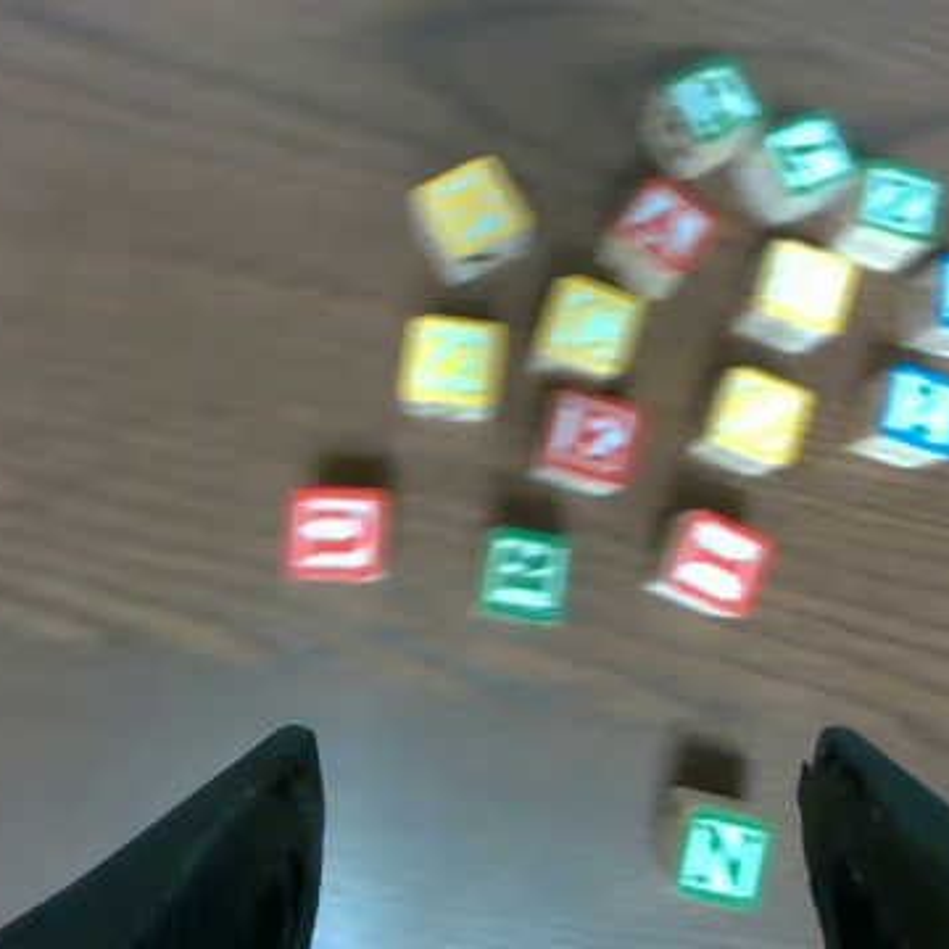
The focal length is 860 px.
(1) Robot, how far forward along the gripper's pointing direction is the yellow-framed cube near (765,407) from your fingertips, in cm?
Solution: 22.2 cm
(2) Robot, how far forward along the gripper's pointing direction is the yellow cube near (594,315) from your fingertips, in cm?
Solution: 23.3 cm
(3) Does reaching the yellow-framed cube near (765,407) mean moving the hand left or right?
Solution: right
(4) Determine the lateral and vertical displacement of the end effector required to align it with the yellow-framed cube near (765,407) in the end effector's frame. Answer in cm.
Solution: 7.6 cm right, 4.3 cm down
